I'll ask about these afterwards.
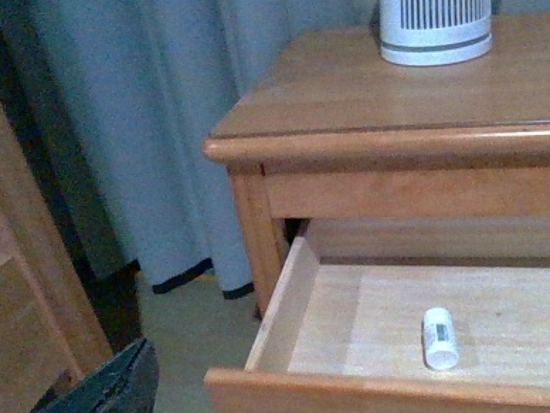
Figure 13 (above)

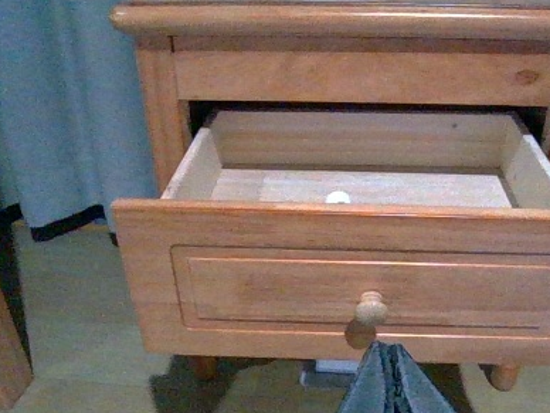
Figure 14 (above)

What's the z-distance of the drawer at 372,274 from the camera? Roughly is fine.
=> 42 cm.
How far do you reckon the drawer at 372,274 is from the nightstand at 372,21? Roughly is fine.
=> 24 cm.
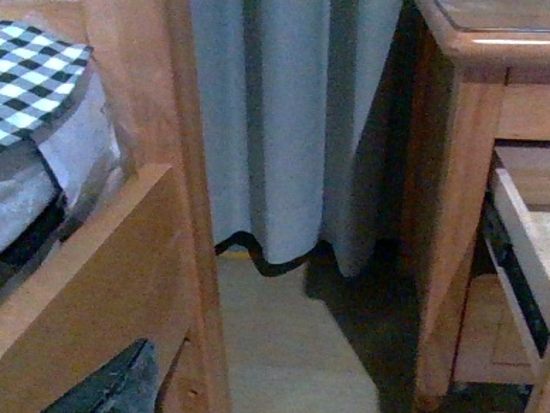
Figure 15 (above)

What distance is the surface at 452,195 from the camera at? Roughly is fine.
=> 49 cm.
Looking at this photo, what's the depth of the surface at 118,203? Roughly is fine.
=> 38 cm.
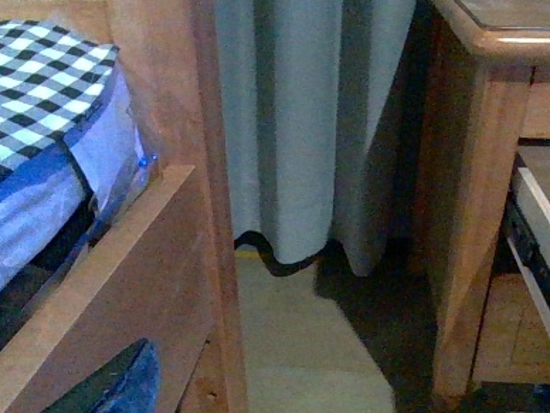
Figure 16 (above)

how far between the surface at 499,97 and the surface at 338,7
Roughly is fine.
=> 40 cm.
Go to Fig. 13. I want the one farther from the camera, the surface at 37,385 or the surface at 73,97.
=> The surface at 73,97.
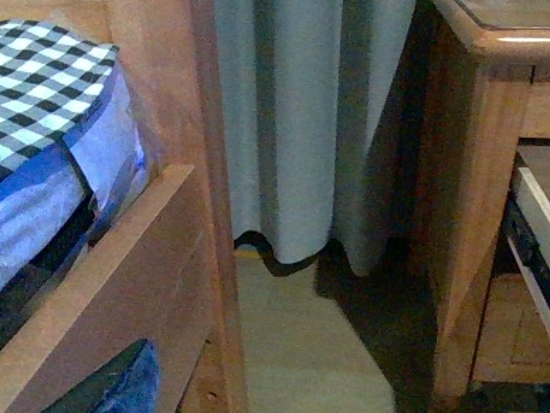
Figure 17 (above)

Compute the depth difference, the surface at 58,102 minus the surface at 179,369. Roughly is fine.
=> -9 cm.
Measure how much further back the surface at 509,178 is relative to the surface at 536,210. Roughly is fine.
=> 7 cm.
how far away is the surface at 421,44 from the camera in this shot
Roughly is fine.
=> 80 cm.
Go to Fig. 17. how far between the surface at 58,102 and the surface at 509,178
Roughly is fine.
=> 35 cm.
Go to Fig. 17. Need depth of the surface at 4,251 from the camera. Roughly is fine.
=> 28 cm.
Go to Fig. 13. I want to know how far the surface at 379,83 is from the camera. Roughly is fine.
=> 60 cm.
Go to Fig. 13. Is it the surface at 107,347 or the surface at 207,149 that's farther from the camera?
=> The surface at 107,347.
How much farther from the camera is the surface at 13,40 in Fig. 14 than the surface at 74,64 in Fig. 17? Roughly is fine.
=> 54 cm.
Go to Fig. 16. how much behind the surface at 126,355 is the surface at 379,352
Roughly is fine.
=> 72 cm.
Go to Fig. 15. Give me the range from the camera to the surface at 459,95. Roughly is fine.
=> 44 cm.
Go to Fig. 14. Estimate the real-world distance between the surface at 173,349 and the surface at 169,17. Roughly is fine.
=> 30 cm.
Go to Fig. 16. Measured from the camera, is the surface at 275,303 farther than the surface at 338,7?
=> Yes.
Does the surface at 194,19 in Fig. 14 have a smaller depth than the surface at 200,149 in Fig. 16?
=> No.
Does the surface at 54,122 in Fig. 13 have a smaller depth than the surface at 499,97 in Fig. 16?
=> No.
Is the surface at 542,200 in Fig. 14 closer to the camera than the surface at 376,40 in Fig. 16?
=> Yes.
